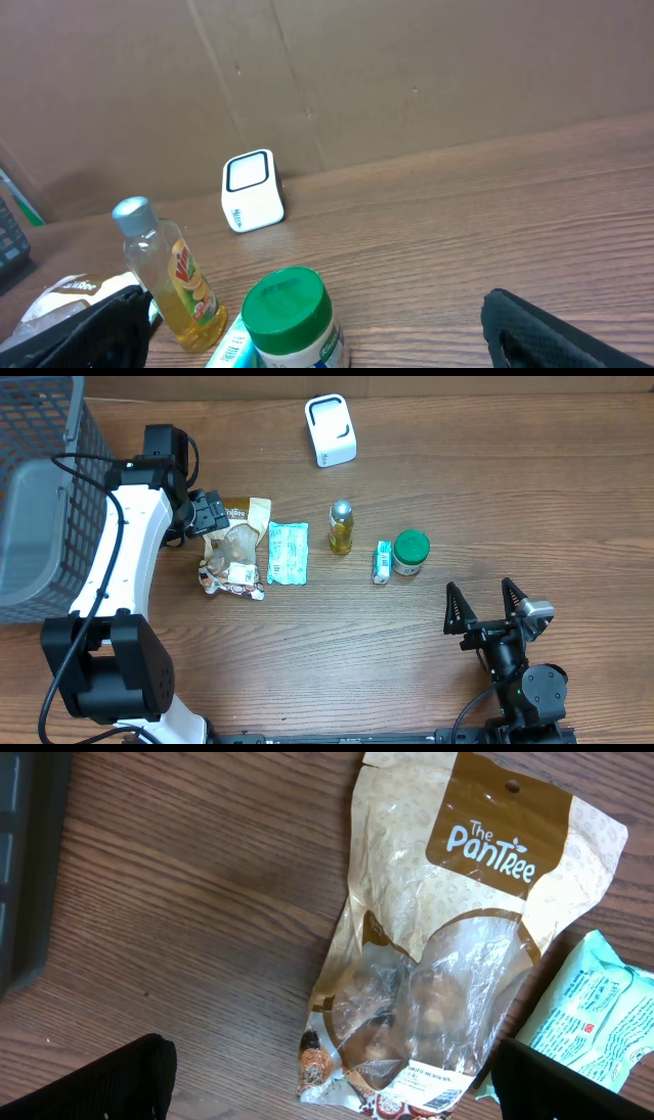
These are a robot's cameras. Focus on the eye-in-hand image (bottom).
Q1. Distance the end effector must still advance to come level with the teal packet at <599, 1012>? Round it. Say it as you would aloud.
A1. three inches

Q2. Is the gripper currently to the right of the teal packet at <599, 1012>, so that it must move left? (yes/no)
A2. no

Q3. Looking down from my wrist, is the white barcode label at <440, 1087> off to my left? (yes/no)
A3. no

